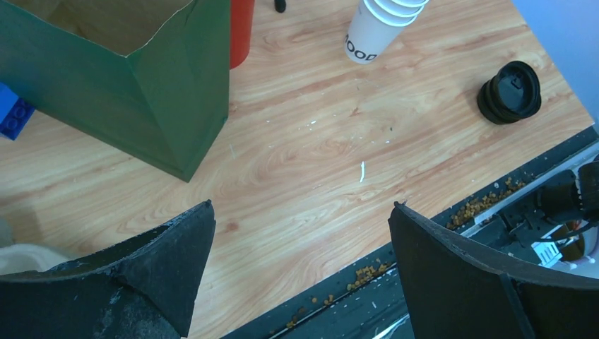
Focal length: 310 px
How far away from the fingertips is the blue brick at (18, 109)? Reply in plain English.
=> 16.0 inches, roughly.
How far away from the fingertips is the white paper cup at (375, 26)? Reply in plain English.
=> 15.1 inches, roughly.
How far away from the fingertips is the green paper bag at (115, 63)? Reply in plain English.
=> 4.9 inches, roughly.
